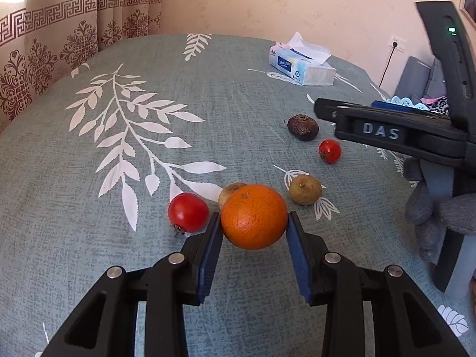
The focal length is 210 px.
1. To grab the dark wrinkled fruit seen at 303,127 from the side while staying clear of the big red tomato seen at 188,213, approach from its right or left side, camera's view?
Right
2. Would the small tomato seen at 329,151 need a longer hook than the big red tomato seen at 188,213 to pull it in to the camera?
Yes
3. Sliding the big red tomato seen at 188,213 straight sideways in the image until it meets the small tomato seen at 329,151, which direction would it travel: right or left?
Right
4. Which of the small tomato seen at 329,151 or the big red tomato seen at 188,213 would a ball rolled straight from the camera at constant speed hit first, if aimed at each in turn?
The big red tomato
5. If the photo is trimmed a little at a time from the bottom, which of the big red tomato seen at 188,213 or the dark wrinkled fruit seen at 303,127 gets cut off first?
The big red tomato
